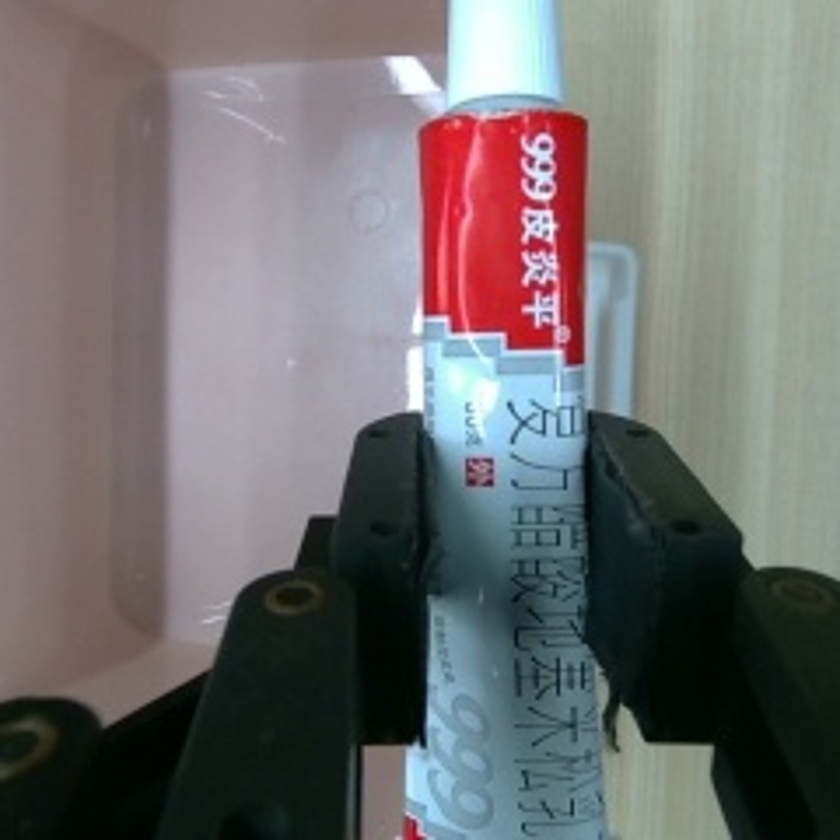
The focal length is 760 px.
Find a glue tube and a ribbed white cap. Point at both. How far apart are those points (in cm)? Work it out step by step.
Glue tube: at (505, 761), depth ≈ 9.6 cm
Ribbed white cap: at (505, 43), depth ≈ 9.4 cm
Gap across the image ≈ 9.0 cm
Depth gap = 9.6 - 9.4 = 0.2 cm
Distance = √(gap across the image² + depth gap²) = √(9.0² + 0.2²) = 9.0 cm
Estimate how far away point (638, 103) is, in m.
0.237
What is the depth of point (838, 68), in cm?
22.6
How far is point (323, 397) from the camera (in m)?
0.263
